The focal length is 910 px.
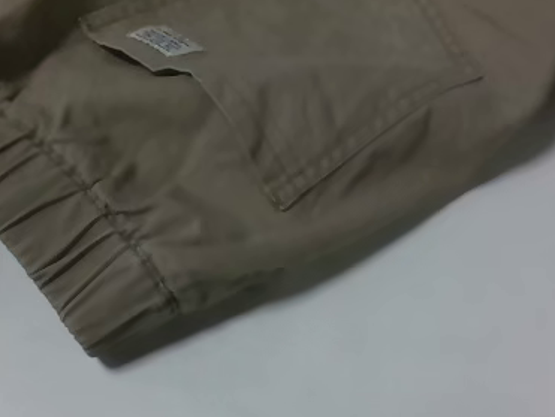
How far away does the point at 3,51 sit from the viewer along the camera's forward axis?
393 mm

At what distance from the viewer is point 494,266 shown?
414mm

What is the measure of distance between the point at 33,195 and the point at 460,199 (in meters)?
0.197

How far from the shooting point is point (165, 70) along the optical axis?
15.76 inches

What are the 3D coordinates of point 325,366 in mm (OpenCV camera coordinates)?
(20, 67, 382)

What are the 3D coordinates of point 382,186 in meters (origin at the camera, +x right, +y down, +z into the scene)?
(0.045, -0.010, 0.397)

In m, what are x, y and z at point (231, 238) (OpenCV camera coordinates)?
(-0.019, 0.012, 0.375)

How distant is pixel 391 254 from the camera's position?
1.359ft

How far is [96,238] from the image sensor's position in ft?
1.164

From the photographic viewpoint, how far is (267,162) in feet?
1.264

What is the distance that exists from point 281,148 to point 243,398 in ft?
0.348

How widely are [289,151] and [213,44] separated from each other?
2.89 inches

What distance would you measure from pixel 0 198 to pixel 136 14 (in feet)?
0.416

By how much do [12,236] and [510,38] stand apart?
0.794ft

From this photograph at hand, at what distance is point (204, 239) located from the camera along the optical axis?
0.369 metres

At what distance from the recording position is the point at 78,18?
1.383ft

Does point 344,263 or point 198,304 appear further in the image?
point 344,263

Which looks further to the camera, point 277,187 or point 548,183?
point 548,183

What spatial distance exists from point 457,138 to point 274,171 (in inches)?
3.34

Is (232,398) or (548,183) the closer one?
(232,398)

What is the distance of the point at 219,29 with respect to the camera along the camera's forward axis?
44.0 cm
